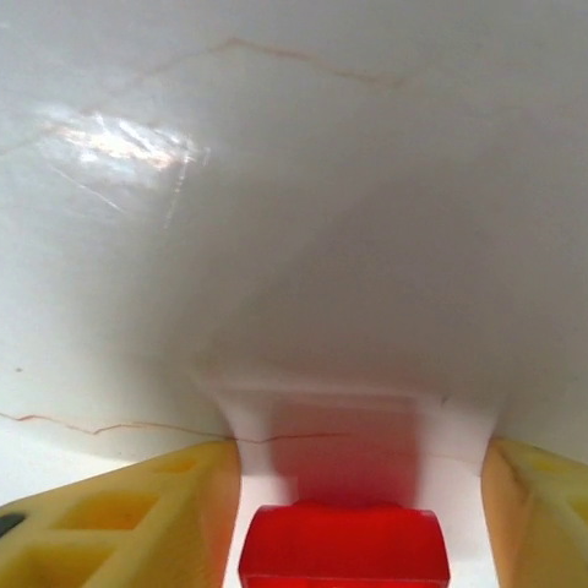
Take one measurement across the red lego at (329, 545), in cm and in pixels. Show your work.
Physical size: about 3.2 cm
Edge pixels: (244, 545), (445, 545)
Apparent size = 445 - 244 = 201 px
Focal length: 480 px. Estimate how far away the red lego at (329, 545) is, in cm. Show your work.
Depth = focal length * physical size / apparent size = 480 * 3.2 / 201 = 7.6 cm
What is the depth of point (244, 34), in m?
0.052
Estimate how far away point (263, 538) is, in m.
0.075
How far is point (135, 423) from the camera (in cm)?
9.0
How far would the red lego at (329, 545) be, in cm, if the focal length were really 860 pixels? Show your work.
Depth = focal length * physical size / apparent size = 860 * 3.2 / 201 = 13.7 cm
